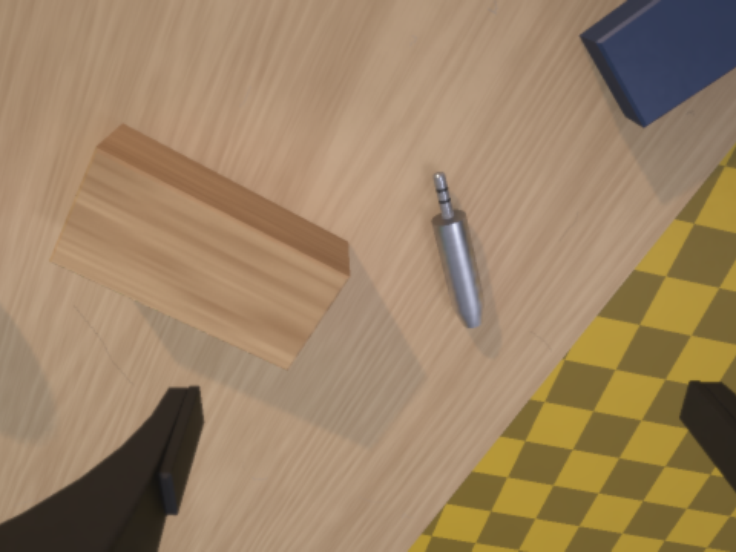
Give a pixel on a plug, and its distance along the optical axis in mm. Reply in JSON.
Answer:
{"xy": [457, 258], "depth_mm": 187}

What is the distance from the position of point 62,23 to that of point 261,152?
60 mm

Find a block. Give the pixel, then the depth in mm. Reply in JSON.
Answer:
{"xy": [201, 249], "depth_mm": 166}

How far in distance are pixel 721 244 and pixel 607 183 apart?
1.71 inches

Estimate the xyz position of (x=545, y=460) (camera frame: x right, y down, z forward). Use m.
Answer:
(0.065, 0.068, 0.240)

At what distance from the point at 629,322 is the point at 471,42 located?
0.106 metres

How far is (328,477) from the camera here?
23.9 cm

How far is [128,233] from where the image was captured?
163mm

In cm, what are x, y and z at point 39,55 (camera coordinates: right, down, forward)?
(-8.7, -5.8, 16.4)

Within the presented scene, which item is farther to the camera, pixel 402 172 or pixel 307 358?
pixel 307 358

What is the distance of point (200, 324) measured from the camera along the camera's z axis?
0.579 ft

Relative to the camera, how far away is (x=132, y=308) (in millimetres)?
201

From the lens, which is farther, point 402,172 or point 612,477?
point 612,477

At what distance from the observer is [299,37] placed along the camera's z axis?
16.6 centimetres

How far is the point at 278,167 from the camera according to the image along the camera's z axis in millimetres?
182

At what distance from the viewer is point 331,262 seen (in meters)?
0.174

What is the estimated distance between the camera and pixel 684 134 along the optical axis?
18.4cm

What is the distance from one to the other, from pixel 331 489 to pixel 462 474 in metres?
0.049

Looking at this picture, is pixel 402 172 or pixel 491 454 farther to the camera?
pixel 491 454
